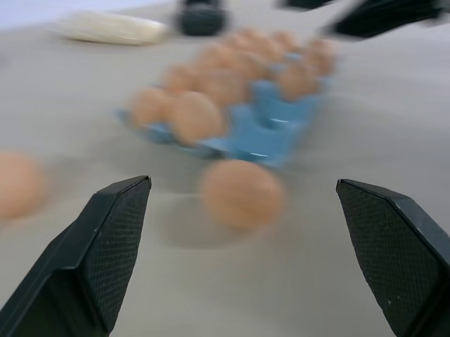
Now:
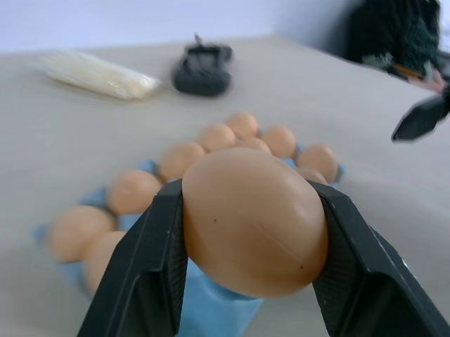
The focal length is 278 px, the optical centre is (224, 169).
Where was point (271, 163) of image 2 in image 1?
moved
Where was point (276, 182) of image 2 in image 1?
moved
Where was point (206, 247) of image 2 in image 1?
moved
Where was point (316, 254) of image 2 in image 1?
on the gripper
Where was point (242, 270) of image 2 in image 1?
moved
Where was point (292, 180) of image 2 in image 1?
moved
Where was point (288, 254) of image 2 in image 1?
moved
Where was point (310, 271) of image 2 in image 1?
on the gripper
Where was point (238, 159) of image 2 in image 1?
moved
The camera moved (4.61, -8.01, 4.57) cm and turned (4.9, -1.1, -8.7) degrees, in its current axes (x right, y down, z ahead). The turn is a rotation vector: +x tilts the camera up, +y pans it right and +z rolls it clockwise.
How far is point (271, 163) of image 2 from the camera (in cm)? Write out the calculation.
Match in image 1: it moved, so can't triangulate
Depth by eye ≈ 8.2 cm
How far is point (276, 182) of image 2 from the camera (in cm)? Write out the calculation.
Match in image 1: it moved, so can't triangulate
Depth by eye ≈ 7.6 cm
